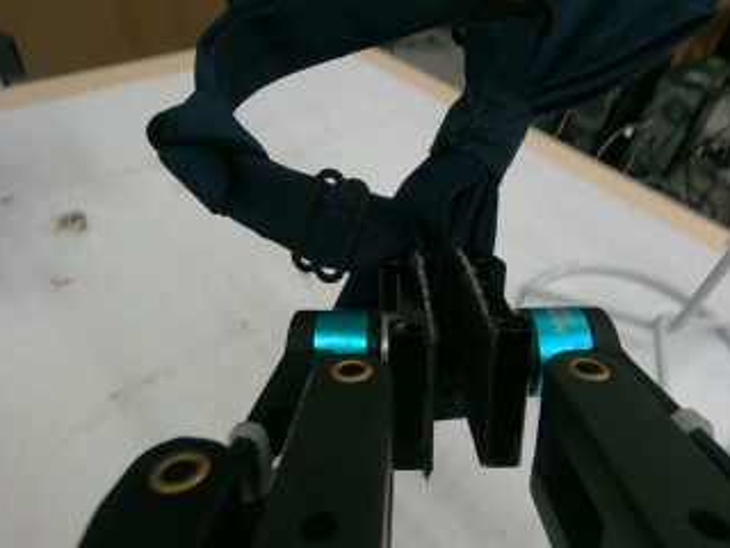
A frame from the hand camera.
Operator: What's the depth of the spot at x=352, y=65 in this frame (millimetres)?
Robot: I'd estimate 544 millimetres.
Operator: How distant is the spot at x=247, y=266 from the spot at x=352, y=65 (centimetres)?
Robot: Just about 33.3 centimetres.
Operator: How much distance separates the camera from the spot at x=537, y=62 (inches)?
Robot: It's 4.1 inches away.
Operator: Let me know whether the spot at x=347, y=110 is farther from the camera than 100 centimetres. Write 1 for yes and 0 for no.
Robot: 0
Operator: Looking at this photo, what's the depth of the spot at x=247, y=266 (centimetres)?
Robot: Somewhere near 30.5 centimetres.
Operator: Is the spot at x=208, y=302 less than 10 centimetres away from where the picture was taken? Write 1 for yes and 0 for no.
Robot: 0
